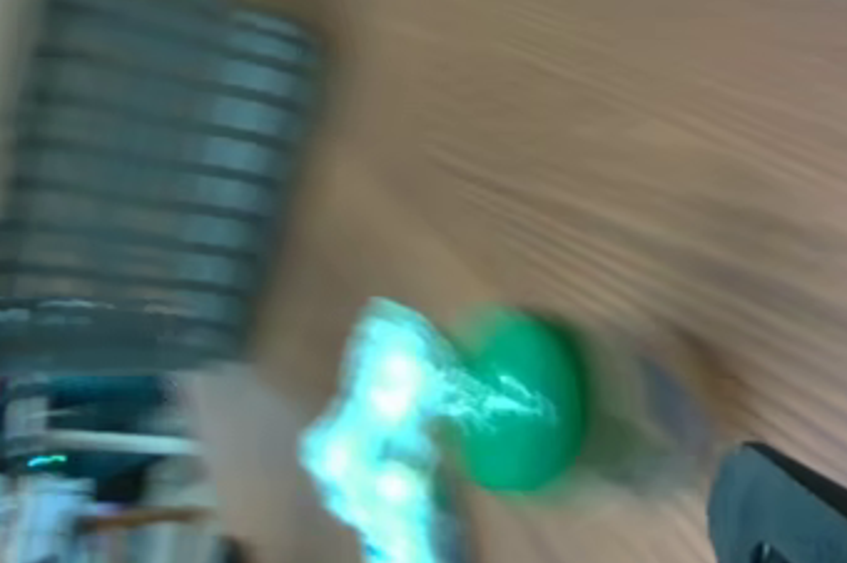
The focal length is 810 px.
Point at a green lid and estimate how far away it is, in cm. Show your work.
Position in the image: (521, 432)
Endpoints: (524, 312), (524, 492)
Span in the image = 492 - 312 = 180 px
Actual span ≈ 6.0 cm
Distance = focal length × actual span / span in the image = 810 × 6.0 / 180 = 27.0 cm
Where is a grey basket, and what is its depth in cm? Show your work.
Position in the image: (163, 113)
Endpoints: (4, 153), (282, 210)
Span in the image = √((282 - 4)² + (210 - 153)²) = 284 px
Actual span ≈ 24.4 cm
Distance = focal length × actual span / span in the image = 810 × 24.4 / 284 = 69.6 cm
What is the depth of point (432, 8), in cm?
59.3
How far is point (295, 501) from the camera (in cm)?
62.8
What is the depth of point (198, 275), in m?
0.74
